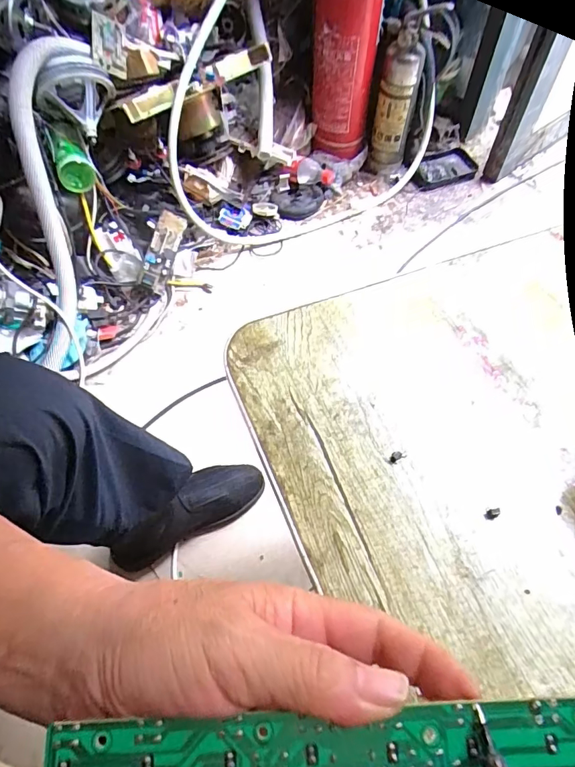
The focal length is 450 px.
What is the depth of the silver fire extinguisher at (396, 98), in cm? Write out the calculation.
Edges: (412, 24), (380, 174)
Physical span ≈ 37.6 cm
Span in pixels = √((412 − 380)² + (174 − 24)²) = 153 px
Depth = focal length × physical span / span in pixels = 450 × 37.6 / 153 = 110.6 cm
